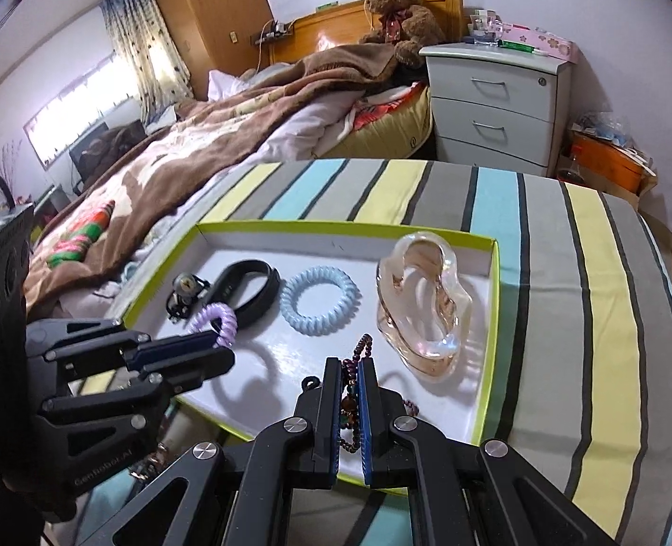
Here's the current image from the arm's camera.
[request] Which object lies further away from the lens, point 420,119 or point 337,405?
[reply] point 420,119
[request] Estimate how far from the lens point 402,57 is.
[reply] roughly 74.1 centimetres
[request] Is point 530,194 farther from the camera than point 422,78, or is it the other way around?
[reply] point 422,78
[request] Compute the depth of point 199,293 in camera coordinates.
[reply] roughly 24.5 centimetres
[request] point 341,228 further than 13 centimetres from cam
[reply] yes
